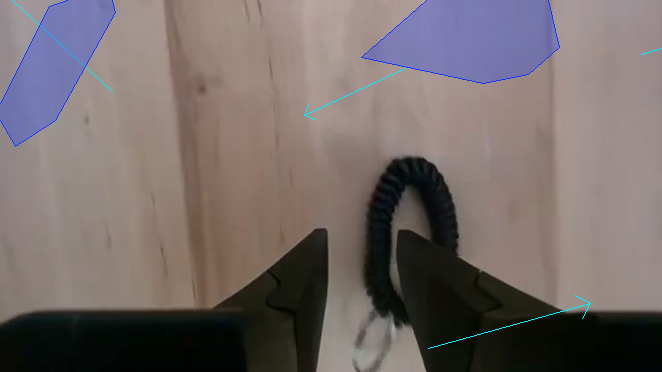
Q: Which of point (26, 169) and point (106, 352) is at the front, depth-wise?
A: Point (106, 352)
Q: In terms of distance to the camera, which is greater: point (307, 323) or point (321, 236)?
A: Point (321, 236)
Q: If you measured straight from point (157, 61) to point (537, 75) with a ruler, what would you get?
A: 13.7 centimetres
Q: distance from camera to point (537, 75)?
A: 12.5 centimetres
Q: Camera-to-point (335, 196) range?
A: 12.1 centimetres
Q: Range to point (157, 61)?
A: 11.3 centimetres
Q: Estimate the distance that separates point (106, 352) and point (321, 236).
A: 6.7 centimetres
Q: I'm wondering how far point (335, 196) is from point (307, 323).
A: 5.7 centimetres
